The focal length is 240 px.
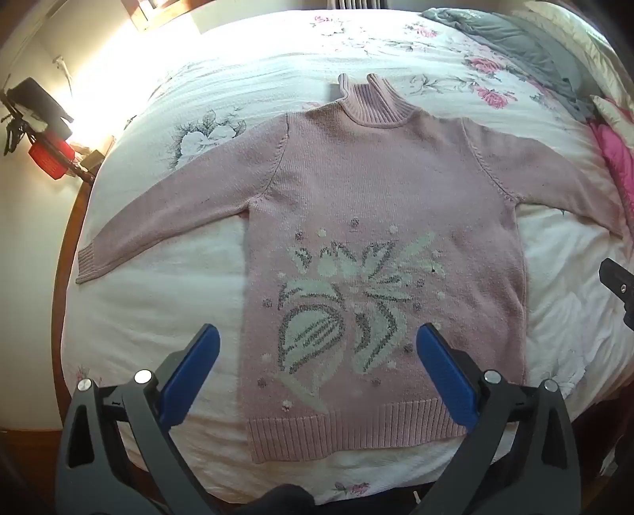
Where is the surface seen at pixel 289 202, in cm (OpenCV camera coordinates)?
(-4.1, -8.3, 34.1)

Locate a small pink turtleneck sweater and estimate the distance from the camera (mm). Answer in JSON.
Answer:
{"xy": [377, 190], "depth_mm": 354}

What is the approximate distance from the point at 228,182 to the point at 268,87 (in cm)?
25.6

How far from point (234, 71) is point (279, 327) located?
626 millimetres

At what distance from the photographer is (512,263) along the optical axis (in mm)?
287

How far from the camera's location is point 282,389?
26.8cm

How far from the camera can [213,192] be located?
1.161ft

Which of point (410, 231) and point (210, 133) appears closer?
point (410, 231)

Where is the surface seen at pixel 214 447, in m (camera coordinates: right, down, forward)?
(-0.149, 0.268, 0.247)

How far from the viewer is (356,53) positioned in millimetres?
466

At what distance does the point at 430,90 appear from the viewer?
0.391 meters

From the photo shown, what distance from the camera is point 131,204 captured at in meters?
0.364

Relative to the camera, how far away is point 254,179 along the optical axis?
356 mm

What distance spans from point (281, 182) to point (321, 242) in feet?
0.368

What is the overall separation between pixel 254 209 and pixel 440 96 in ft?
1.463

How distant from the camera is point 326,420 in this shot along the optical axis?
260 mm

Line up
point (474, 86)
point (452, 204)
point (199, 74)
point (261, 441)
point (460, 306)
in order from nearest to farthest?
point (261, 441), point (460, 306), point (452, 204), point (474, 86), point (199, 74)

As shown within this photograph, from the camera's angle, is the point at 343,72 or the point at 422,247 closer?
the point at 422,247
